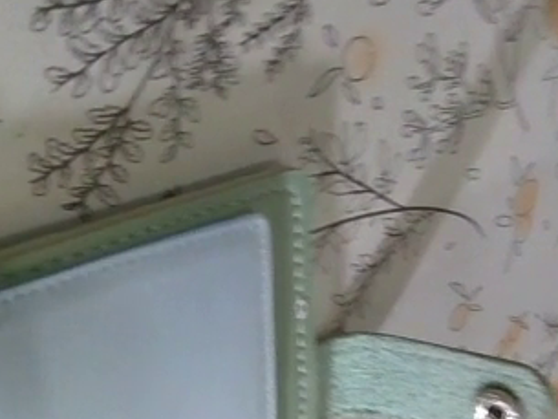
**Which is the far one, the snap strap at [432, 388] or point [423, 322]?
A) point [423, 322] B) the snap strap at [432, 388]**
A

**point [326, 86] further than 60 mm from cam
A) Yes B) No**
A

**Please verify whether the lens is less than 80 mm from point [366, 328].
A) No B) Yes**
A

